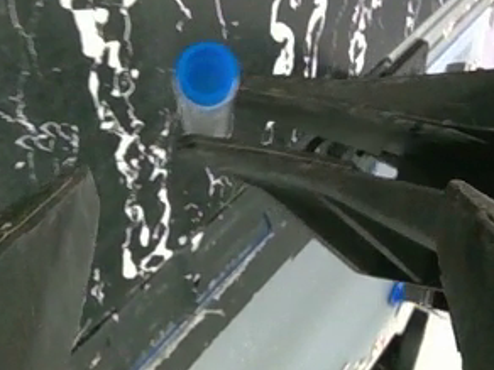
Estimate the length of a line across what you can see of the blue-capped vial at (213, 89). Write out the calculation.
Real size ~ 1.4 cm
Edge pixels: (175, 89), (237, 89)
Size in pixels = 237 - 175 = 62 px
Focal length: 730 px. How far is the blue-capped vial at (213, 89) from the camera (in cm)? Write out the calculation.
Distance from the camera = focal length * real size / size in pixels = 730 * 1.4 / 62 = 16.5 cm
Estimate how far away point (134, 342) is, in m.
0.457
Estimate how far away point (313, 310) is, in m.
0.725
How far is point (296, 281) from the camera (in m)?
0.651
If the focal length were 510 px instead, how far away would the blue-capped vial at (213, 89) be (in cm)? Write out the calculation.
Distance from the camera = focal length * real size / size in pixels = 510 * 1.4 / 62 = 11.5 cm
